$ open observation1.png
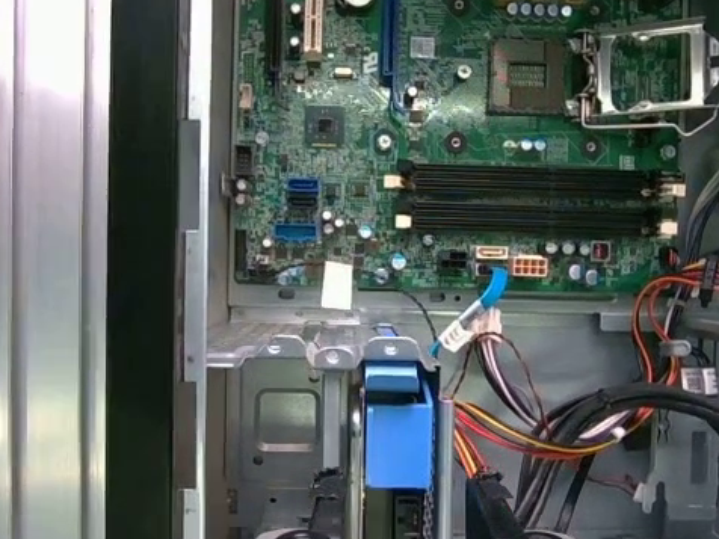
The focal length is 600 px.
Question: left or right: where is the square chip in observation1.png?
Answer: right

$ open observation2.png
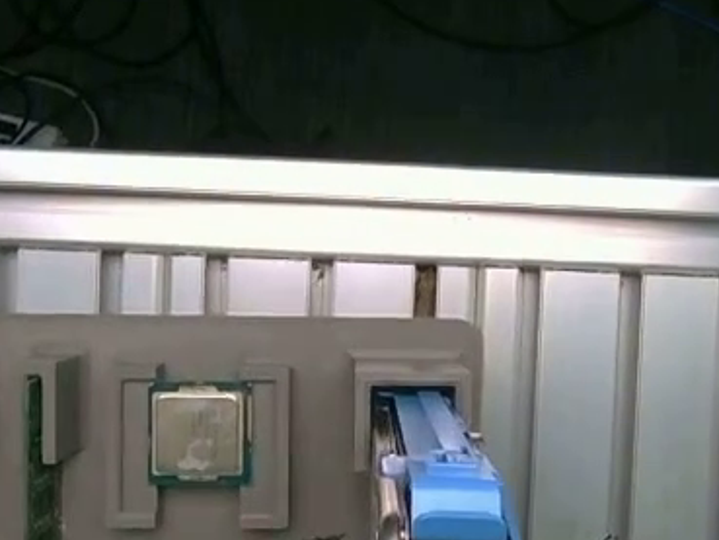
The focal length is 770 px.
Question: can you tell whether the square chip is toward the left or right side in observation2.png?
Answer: left

